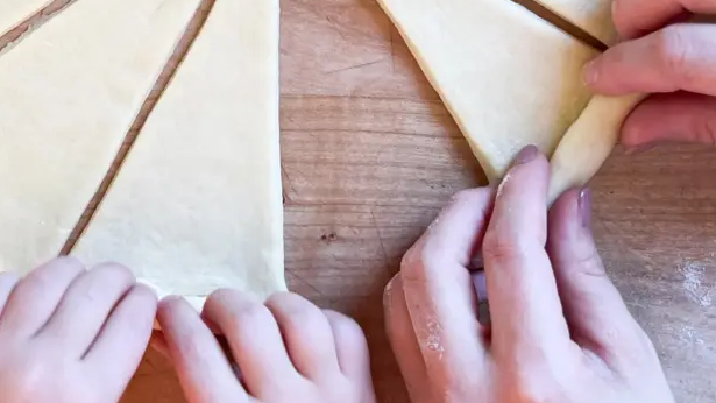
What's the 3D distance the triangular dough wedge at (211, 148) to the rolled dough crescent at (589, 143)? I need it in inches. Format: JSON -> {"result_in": 5.3}
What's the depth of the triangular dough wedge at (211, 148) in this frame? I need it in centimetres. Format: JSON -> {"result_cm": 53.8}
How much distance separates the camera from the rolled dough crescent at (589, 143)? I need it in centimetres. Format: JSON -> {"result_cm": 53.2}
